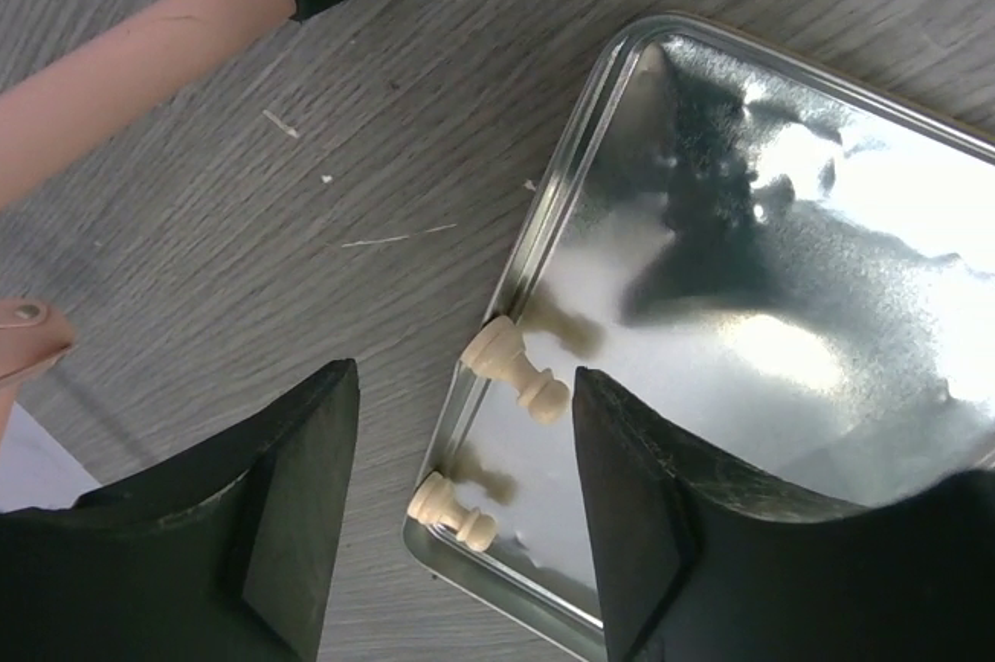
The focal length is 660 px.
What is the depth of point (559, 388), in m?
0.164
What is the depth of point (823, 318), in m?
0.141
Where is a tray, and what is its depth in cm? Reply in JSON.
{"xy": [823, 269], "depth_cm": 13.6}
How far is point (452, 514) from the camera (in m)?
0.206
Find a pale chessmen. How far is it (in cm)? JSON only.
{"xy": [435, 510], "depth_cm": 20.6}
